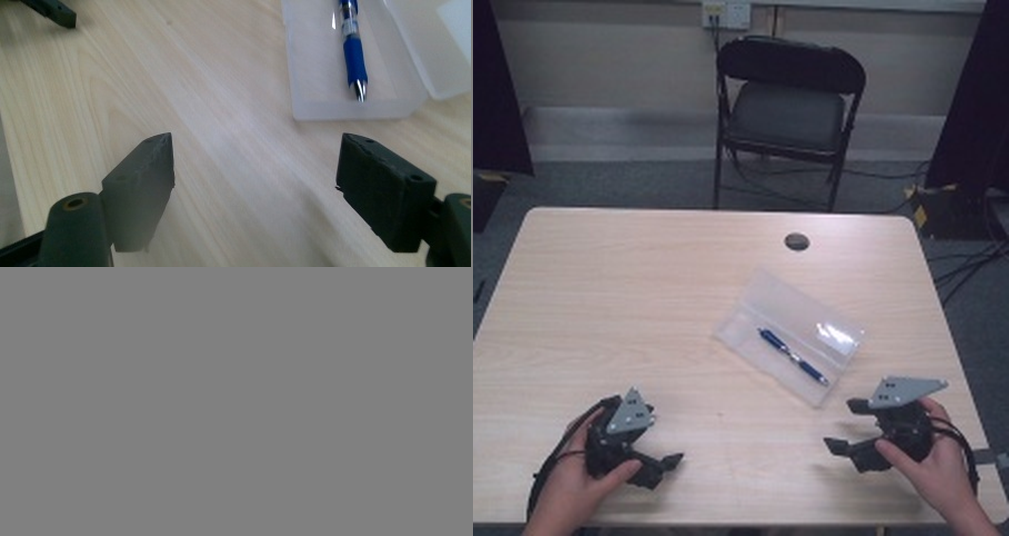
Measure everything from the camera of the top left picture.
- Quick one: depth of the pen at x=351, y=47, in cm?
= 16.6
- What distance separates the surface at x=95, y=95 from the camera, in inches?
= 7.2
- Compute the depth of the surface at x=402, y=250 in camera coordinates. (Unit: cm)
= 7.0
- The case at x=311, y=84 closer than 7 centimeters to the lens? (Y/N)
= N.
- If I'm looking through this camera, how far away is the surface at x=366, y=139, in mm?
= 89
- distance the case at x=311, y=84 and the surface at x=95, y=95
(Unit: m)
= 0.159
